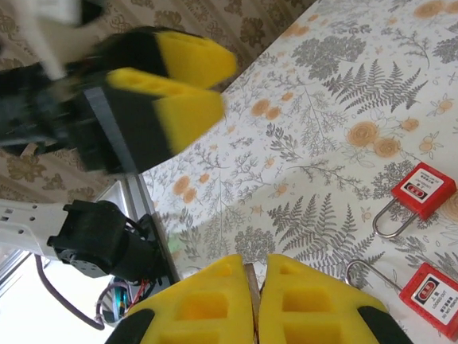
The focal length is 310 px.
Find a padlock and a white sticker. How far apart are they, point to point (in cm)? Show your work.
Padlock: pixel (425, 189), depth ≈ 30.2 cm
White sticker: pixel (442, 301), depth ≈ 24.4 cm
Offset in the image plane ≈ 8.4 cm
Depth offset = 30.2 - 24.4 = 5.8 cm
Total distance = √(offset in the image plane² + depth offset²) = √(8.4² + 5.8²) = 10.2 cm
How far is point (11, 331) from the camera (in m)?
0.618
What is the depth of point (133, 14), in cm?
61.2
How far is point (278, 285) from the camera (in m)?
0.072
